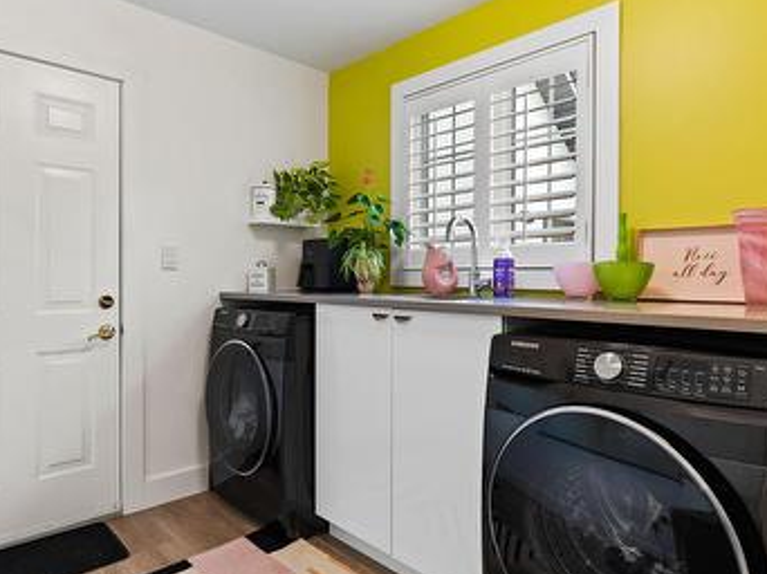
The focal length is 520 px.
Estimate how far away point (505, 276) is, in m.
2.082
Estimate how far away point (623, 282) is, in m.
1.676
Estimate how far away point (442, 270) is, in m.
2.211
